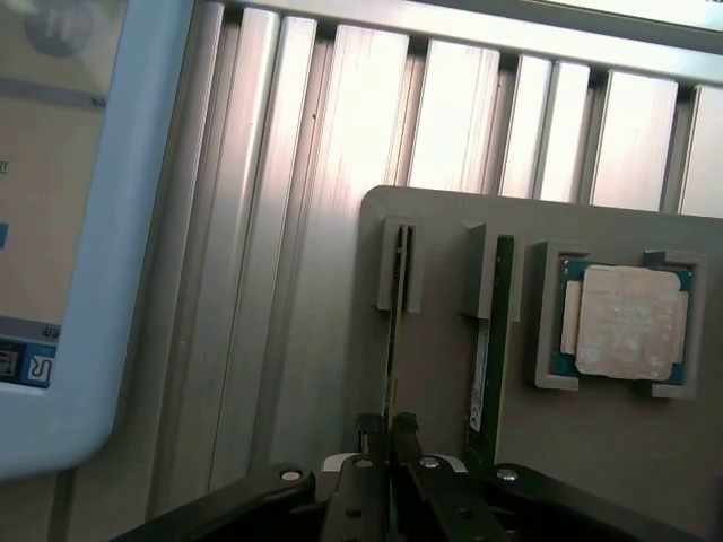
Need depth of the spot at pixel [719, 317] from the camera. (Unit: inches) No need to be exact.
It's about 7 in away.

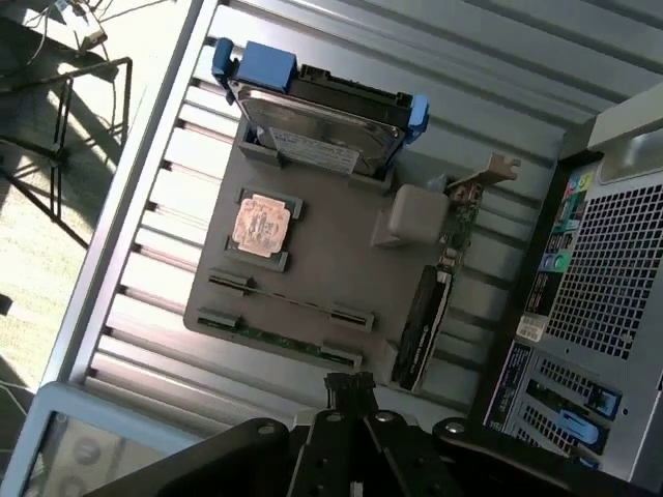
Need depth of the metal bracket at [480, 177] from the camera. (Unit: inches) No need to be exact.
It's about 10 in away.

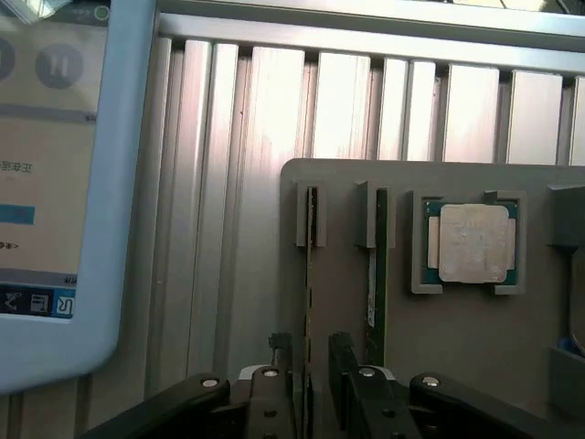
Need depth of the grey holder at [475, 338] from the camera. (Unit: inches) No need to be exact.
It's about 8 in away.

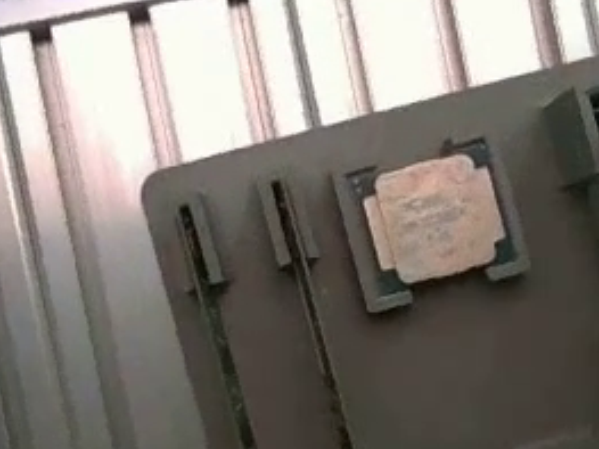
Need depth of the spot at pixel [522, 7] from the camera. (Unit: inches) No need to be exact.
It's about 14 in away.

